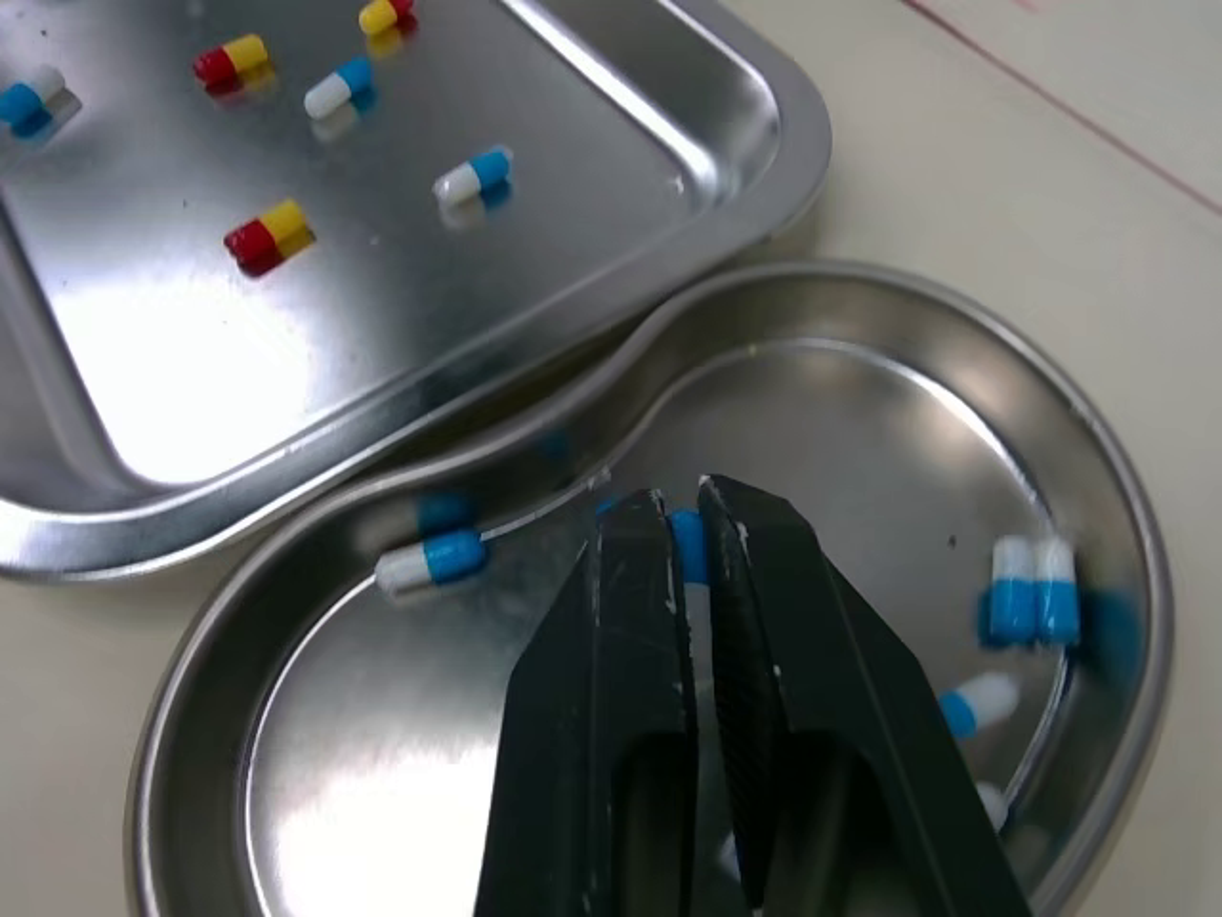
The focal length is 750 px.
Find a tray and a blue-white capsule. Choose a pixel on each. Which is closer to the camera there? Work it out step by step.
Tray: at (184, 396), depth: about 16.4 cm
Blue-white capsule: at (482, 172), depth: about 19.3 cm
Comparison: 16.4 < 19.3
Answer: tray
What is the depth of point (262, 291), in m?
0.179
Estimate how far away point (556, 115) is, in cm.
21.2
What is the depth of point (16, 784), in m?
0.120
